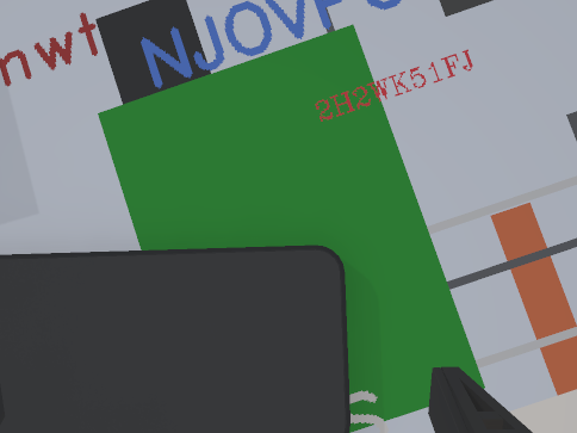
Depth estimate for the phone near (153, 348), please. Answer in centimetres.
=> Somewhere near 28.0 cm.
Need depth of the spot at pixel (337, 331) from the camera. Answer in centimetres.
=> I'd say 27.9 cm.
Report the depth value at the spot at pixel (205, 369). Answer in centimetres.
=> The depth is 27.9 cm.
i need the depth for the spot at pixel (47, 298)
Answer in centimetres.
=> Looks like 28.3 cm.
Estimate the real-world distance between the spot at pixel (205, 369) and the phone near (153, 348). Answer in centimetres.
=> Best guess: 2.1 cm.
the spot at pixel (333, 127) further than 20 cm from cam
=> yes
